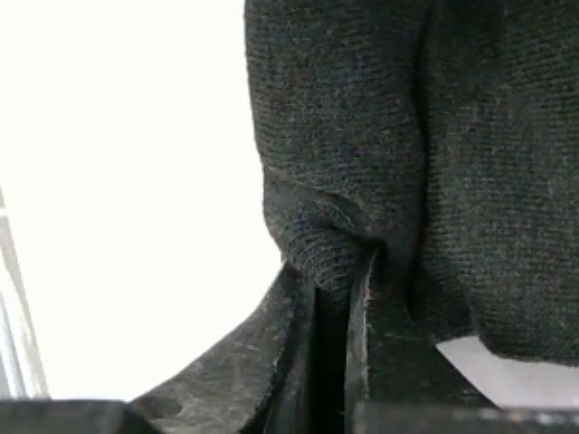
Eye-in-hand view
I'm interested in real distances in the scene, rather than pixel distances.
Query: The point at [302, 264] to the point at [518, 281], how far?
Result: 3.8 cm.
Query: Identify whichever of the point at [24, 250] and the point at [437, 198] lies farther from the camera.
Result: The point at [24, 250].
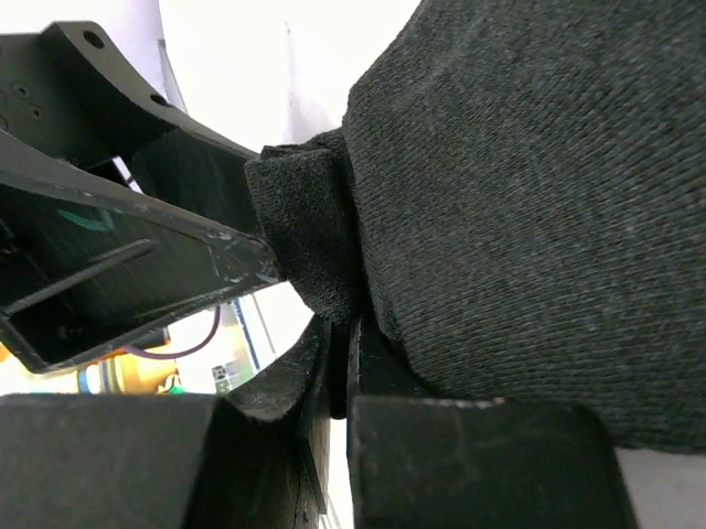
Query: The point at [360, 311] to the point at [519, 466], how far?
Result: 10.1 cm.
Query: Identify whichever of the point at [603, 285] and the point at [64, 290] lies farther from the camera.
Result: The point at [64, 290].
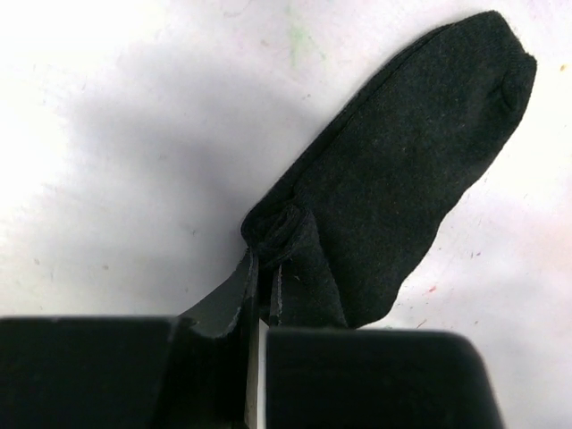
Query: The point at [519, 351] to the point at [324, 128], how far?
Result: 30.8 cm.
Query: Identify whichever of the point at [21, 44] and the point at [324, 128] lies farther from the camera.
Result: The point at [324, 128].
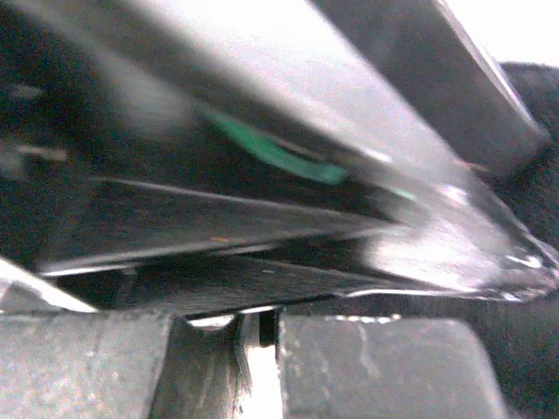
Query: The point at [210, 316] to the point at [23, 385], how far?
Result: 4.1 cm.
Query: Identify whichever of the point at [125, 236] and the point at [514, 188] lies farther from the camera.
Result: The point at [514, 188].
